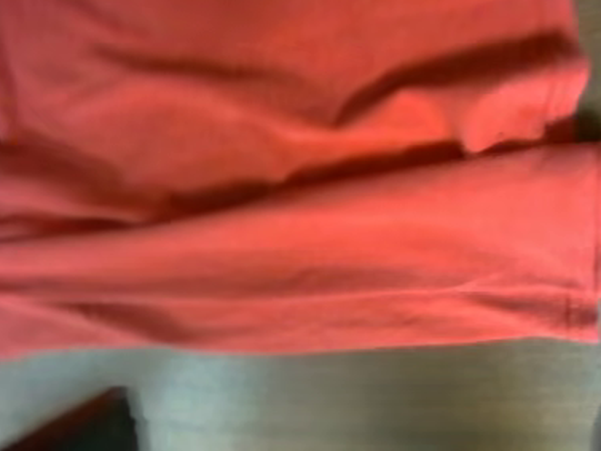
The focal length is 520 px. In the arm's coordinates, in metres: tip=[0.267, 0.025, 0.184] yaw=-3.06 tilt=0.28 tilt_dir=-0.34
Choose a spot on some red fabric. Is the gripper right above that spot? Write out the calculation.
Red fabric: pixel (142, 99)
Where the gripper would land: (462, 187)
Error right in the image ≈ -0.190 m
Error up in the image ≈ 0.038 m
Image right, in the arm's axes = (cos(yaw), sin(yaw)) = (cos(-3.06), sin(-3.06)) = (-0.997, -0.082)
Image up, in the arm's axes = (-sin(yaw), cos(yaw)) = (0.082, -0.997)
Move = error right · image right + error up · image up = -0.190 · (-0.997, -0.082) + 0.038 · (0.082, -0.997) = (0.193, -0.022) m
New position = tip + move = (0.267, 0.025) + (0.193, -0.022) = (0.460, 0.003) m
Distance to move = √(0.193² + (-0.022)²) = 0.194 m
Lined up (within 0.02 m)? 0.194 ≥ 0.02, so no
